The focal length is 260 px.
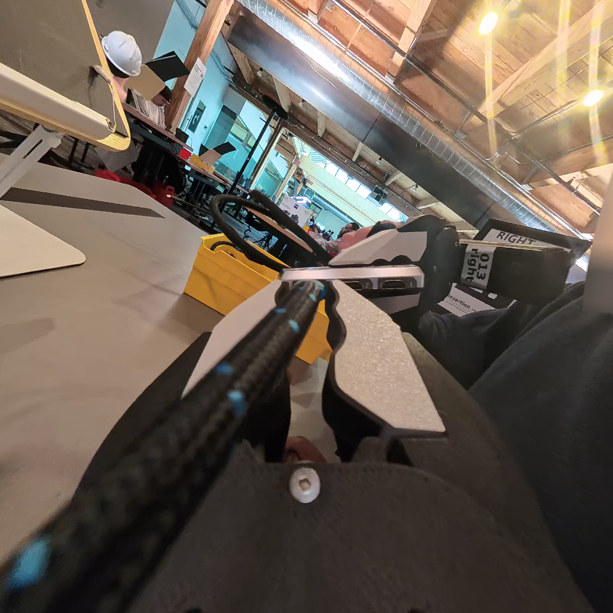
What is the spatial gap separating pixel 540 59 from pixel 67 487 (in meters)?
4.098

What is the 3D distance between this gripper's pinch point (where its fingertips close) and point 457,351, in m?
0.372

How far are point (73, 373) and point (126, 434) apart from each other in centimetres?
22.6

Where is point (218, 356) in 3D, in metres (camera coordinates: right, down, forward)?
(-0.028, 0.016, 0.083)

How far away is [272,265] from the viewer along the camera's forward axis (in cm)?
22.6

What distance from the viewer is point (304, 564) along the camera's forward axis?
40 mm

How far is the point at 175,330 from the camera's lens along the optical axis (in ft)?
1.135

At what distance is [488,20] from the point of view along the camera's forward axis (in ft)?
7.651

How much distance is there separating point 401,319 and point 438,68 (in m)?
4.502

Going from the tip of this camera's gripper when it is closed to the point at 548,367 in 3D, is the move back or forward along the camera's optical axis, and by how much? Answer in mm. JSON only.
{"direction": "forward", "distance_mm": 136}

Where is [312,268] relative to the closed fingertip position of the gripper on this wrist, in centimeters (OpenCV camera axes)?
(0.4, -1.5, 3.2)

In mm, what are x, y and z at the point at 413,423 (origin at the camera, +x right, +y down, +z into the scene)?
(26, 29, 63)

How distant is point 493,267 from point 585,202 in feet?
17.575

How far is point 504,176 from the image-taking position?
3.594m

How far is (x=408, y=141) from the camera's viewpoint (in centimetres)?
385.2

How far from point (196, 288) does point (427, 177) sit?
15.301ft

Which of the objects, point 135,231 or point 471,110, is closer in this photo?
point 135,231

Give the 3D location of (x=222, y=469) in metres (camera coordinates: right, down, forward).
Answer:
(-0.017, 0.034, 0.053)

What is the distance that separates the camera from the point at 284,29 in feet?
10.495

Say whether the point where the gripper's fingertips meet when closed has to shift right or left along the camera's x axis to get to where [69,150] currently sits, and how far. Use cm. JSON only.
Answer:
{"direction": "left", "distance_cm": 283.3}

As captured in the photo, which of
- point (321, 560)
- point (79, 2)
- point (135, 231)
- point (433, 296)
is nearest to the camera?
point (321, 560)

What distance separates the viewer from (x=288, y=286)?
0.124 metres

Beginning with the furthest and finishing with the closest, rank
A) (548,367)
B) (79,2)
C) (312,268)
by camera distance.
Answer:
(79,2)
(548,367)
(312,268)

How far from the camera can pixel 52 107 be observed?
239 millimetres

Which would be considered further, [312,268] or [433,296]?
[433,296]

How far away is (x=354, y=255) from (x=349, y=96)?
4781mm

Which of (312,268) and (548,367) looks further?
(548,367)
